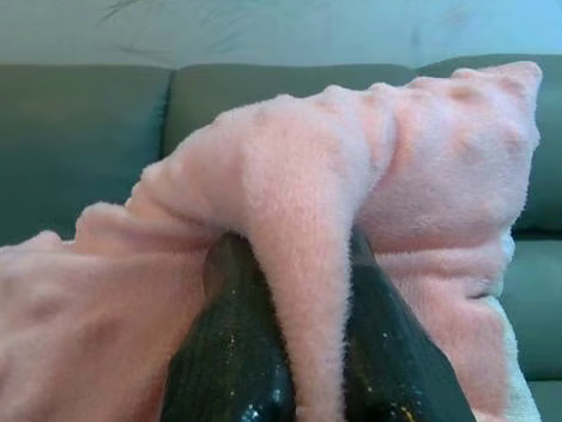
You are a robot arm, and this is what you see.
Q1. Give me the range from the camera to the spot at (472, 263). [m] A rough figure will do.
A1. It's about 0.12 m away.

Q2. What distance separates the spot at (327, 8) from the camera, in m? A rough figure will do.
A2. It's about 1.03 m away.

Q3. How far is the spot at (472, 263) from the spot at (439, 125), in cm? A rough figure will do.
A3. Approximately 3 cm.

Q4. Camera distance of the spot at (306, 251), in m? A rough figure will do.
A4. Somewhere near 0.07 m.

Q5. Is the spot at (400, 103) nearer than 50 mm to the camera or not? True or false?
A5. False.

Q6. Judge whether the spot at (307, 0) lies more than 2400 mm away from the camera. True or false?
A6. False.

